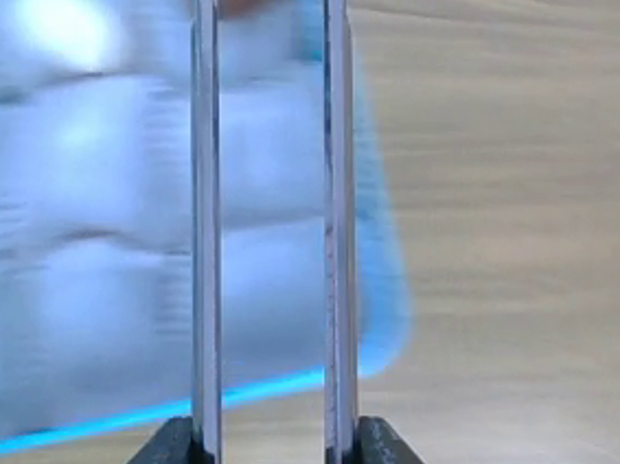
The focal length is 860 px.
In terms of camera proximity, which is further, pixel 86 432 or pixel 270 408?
pixel 270 408

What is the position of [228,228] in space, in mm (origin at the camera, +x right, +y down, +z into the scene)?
(-32, -1, 334)

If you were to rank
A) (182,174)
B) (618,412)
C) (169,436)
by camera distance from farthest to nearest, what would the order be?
(618,412), (182,174), (169,436)

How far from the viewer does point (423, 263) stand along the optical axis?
1.154 feet

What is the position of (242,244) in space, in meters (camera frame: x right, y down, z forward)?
(-0.027, 0.005, 0.335)

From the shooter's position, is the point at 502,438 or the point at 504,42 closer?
the point at 502,438

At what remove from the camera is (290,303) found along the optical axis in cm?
33.8

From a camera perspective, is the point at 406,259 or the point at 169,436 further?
the point at 406,259

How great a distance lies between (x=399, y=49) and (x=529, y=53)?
5.5 cm

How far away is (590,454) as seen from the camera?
1.136 feet

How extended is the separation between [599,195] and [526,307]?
56mm

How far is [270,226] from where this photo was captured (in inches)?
13.10

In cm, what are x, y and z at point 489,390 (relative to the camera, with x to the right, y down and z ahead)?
(7.3, 6.5, 34.6)

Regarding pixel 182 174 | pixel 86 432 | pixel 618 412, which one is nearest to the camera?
pixel 86 432

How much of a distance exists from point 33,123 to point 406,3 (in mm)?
159

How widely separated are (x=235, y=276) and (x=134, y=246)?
44 mm

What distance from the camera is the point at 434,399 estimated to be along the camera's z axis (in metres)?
0.343

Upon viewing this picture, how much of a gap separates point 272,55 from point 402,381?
5.42 inches

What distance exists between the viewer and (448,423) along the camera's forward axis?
1.123ft

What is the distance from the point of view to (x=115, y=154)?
325 millimetres

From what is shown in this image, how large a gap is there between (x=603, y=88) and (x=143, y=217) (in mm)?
200

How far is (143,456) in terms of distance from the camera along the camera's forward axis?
122mm

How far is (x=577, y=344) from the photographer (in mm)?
353
